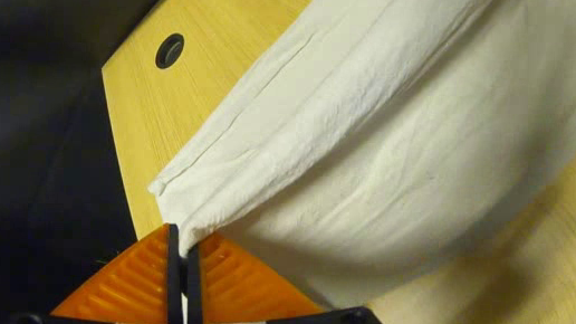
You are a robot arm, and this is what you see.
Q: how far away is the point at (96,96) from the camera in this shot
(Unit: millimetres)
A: 514 millimetres
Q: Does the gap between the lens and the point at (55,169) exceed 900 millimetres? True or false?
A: False
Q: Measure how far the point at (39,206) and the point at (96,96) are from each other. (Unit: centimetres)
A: 27.4 centimetres
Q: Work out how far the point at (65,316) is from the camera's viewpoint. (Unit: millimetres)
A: 68 millimetres
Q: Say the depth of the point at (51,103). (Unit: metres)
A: 0.462 metres
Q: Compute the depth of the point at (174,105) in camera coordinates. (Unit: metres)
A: 0.389 metres
